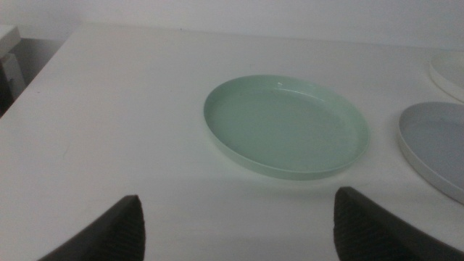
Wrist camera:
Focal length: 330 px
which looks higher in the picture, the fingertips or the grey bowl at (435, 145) the grey bowl at (435, 145)
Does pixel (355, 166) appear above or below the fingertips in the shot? above
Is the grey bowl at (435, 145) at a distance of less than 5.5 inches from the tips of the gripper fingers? no
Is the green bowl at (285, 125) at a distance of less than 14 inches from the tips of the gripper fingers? yes
